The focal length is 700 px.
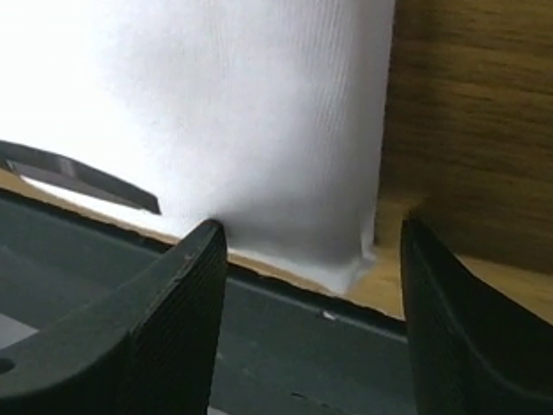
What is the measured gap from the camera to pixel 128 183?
156 mm

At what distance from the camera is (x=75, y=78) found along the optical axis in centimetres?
13.7

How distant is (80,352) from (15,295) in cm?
29.7

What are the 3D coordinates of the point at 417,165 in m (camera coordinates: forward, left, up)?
(0.131, -0.027, 0.008)

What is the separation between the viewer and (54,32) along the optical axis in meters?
0.130

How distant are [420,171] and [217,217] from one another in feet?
0.146

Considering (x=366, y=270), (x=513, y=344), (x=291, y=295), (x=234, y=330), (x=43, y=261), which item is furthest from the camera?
(x=43, y=261)

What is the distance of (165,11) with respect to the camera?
0.356ft

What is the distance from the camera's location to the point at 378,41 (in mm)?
101

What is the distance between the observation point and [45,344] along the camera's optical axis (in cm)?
8.9

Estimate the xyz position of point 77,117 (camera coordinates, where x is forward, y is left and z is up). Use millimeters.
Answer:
(147, 41, 19)

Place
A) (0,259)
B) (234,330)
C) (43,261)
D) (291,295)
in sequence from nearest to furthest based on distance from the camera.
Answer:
(291,295), (234,330), (43,261), (0,259)

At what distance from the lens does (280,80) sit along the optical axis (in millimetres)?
107

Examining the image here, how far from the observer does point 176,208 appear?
15.5cm

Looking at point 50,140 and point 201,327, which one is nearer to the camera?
point 201,327

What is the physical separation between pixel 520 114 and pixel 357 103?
26mm

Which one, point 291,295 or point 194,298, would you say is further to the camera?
point 291,295

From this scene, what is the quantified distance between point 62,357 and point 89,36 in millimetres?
63

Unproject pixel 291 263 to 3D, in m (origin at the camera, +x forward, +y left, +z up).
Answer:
(0.151, -0.003, -0.012)

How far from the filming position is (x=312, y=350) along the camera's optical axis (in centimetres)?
22.3

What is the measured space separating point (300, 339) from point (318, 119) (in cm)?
12.4

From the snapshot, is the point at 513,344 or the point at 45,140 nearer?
the point at 513,344
